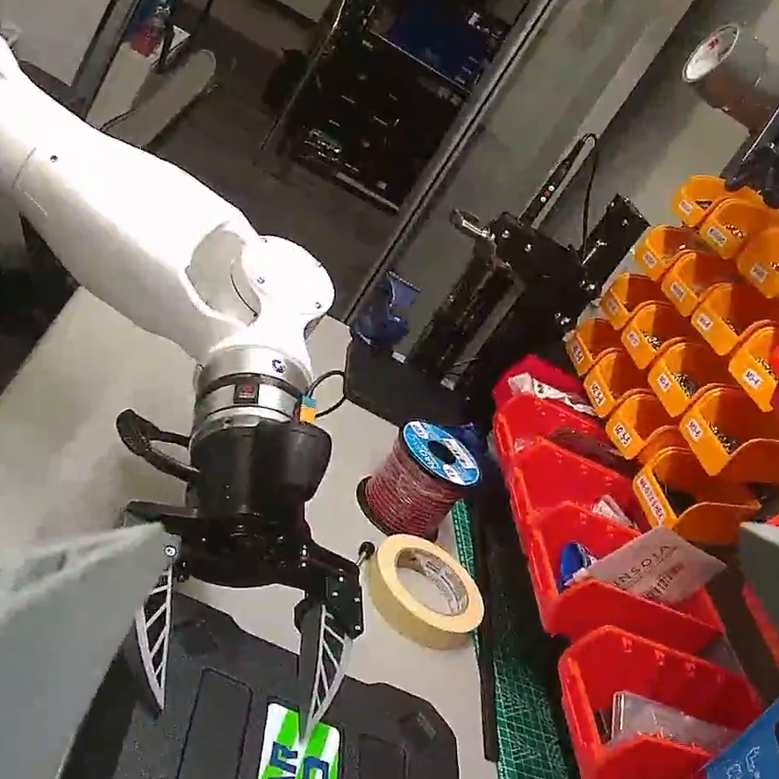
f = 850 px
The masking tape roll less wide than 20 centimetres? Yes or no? yes
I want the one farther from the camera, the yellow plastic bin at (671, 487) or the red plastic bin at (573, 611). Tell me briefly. That's the yellow plastic bin.
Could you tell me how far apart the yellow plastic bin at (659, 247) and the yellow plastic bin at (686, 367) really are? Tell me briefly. My estimate is 22.1 centimetres.
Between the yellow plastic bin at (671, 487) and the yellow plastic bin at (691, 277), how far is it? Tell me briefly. Roughly 25.3 centimetres in a straight line.
